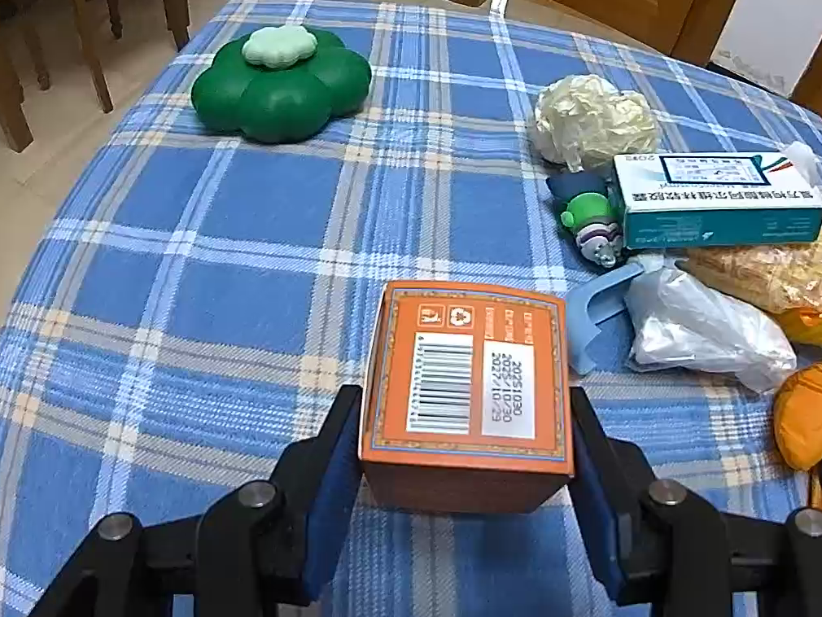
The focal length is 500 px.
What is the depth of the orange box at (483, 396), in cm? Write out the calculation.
Physical size: about 4.2 cm
Edges: (365, 396), (567, 396)
Size in pixels = 567 - 365 = 202 px
Depth = focal length * physical size / size in pixels = 500 * 4.2 / 202 = 10.4 cm
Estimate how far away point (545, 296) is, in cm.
11.6
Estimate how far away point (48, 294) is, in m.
0.154
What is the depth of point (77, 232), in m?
0.175
